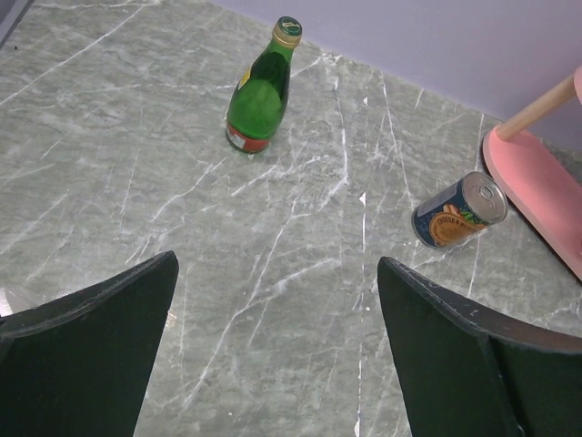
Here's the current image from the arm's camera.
(1) Which is farther out, point x=569, y=269 or the small tin can at pixel x=459, y=212?
(A) point x=569, y=269
(B) the small tin can at pixel x=459, y=212
Solution: (A) point x=569, y=269
(2) Say whether point x=322, y=284 is located less than 10 in from the camera that shot this.
(A) No
(B) Yes
Solution: (A) No
(3) does point x=540, y=171 sit closer to the lens than point x=187, y=228 does
(A) Yes
(B) No
Solution: (B) No
